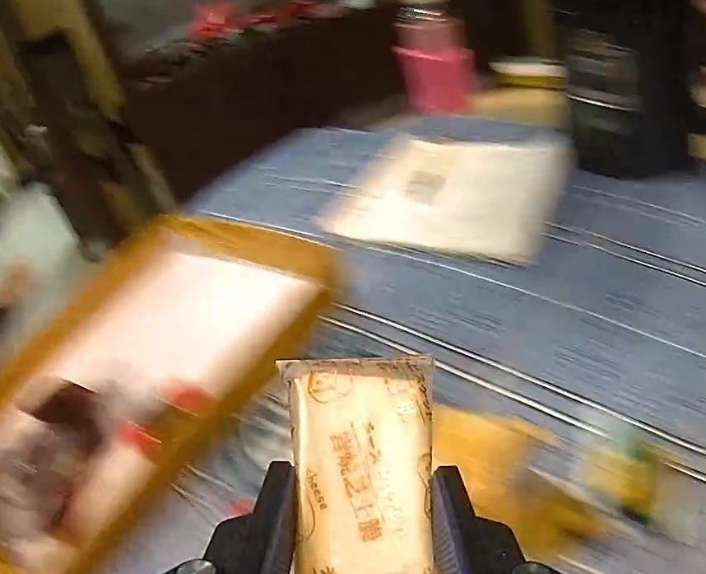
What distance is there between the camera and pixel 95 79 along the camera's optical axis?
4.035ft

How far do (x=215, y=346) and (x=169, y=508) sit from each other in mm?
136

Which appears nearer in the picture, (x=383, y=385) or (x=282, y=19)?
(x=383, y=385)

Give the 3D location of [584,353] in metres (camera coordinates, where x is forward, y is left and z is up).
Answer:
(0.288, -0.143, -0.038)

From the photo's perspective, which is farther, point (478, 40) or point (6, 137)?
point (6, 137)

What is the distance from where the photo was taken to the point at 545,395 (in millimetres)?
272

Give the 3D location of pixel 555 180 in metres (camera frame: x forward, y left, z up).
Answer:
(0.447, -0.189, 0.104)

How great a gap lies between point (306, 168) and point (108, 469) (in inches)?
16.09

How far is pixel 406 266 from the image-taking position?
0.397 m

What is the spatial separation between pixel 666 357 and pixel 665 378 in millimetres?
18

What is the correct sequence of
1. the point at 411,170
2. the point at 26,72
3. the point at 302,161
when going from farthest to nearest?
the point at 26,72 → the point at 302,161 → the point at 411,170

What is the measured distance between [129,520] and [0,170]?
5.189 meters

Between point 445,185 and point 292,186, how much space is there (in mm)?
179

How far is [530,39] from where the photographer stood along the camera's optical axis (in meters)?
1.540

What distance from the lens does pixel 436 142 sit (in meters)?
0.551

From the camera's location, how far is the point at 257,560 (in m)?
0.078

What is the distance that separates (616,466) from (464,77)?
598 mm

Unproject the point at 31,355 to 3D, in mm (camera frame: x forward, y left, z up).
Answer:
(393, 294, -54)

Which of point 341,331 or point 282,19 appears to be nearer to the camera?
point 341,331

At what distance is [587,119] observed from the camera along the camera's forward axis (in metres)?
0.422

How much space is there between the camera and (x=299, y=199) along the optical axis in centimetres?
53.0

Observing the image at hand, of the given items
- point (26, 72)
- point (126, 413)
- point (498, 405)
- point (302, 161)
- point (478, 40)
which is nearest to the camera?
point (498, 405)

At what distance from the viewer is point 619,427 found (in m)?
0.243
